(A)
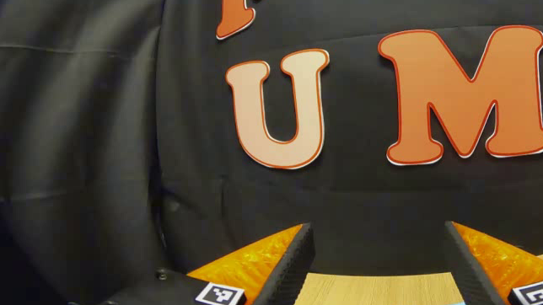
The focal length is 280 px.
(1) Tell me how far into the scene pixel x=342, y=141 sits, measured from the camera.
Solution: 58.3 cm.
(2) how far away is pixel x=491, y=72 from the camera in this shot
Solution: 37.5 cm.
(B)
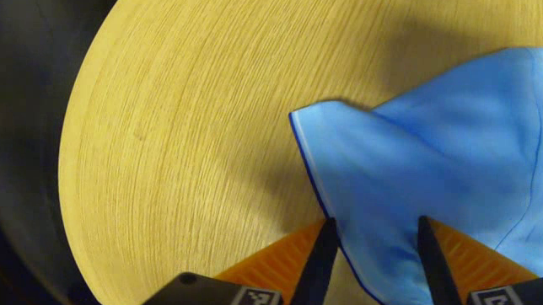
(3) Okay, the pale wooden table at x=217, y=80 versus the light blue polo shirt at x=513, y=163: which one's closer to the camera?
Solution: The light blue polo shirt.
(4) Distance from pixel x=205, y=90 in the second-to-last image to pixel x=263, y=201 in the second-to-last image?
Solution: 39.7 cm.
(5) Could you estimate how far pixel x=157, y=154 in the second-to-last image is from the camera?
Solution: 84.0 cm.
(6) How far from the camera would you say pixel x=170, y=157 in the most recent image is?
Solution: 19.4 cm.
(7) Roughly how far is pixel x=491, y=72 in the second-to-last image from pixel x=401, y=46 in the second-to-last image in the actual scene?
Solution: 20.2 cm.
